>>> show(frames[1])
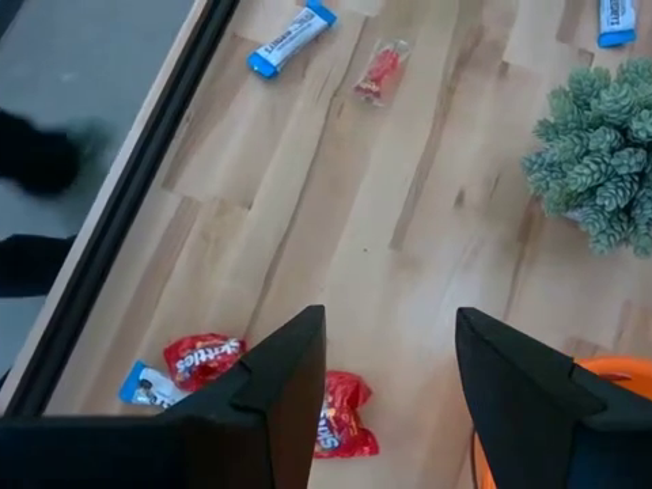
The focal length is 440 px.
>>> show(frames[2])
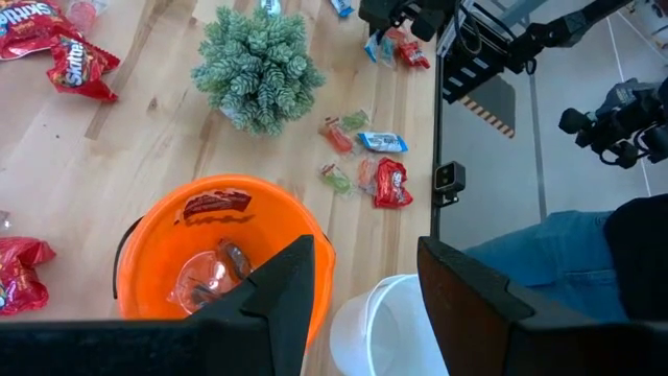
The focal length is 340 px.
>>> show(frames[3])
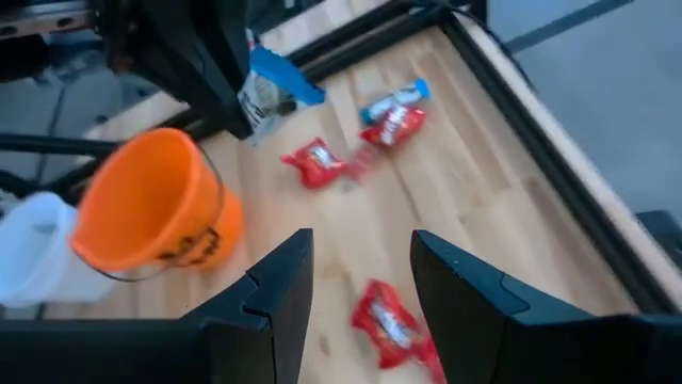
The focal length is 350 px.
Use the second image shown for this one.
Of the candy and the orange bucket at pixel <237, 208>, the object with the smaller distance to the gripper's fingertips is the orange bucket.
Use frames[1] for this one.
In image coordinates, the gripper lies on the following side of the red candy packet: right.
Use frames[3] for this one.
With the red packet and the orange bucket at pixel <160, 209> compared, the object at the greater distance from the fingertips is the orange bucket.
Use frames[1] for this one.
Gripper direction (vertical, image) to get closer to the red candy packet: down.
